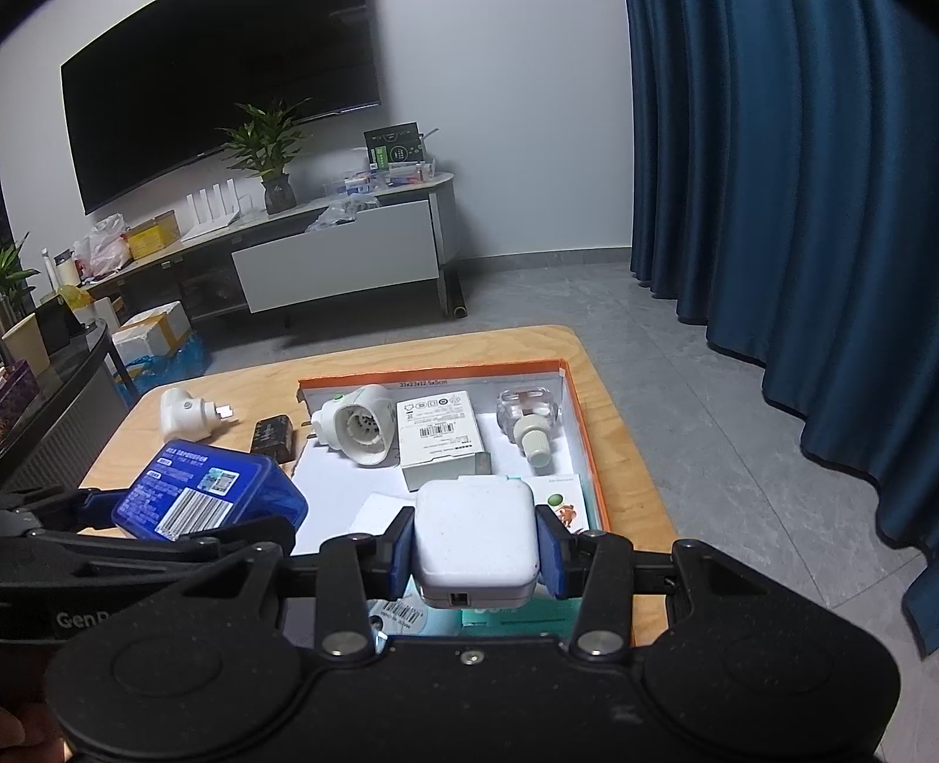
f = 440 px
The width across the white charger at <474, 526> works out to 1.3 in.
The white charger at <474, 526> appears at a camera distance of 4.8 in.
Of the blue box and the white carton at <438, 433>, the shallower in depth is the blue box.
